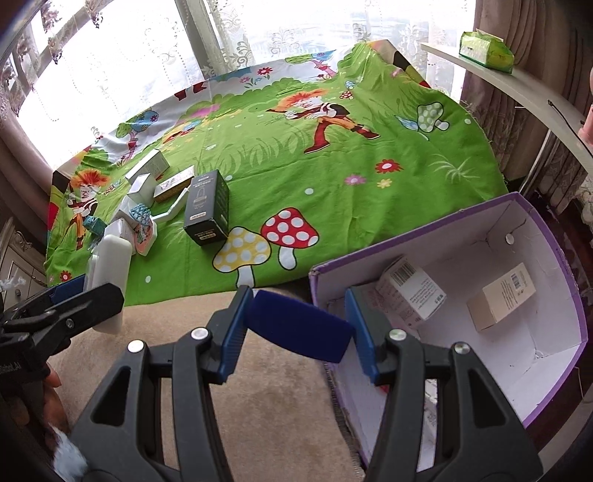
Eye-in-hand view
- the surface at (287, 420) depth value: 4 inches
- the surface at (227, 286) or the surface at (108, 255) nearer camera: the surface at (108, 255)
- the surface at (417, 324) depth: 8 inches
